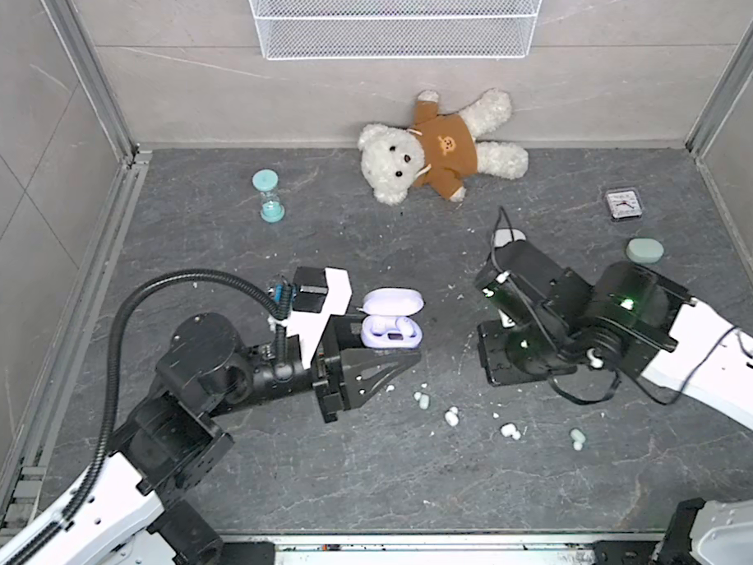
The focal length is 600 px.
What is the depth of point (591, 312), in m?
0.481
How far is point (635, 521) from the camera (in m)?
0.796
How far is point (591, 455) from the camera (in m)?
0.849
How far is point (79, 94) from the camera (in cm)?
110.2
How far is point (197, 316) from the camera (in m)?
0.518
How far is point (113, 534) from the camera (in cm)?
48.3
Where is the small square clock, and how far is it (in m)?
(623, 203), 1.115 m
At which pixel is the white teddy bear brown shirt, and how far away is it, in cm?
(440, 150), 112.8 cm
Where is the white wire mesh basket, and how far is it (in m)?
(300, 13), 1.021 m
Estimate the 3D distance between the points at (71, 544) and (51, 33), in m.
0.842
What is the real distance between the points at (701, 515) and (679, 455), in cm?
20.3
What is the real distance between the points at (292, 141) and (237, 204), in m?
0.197
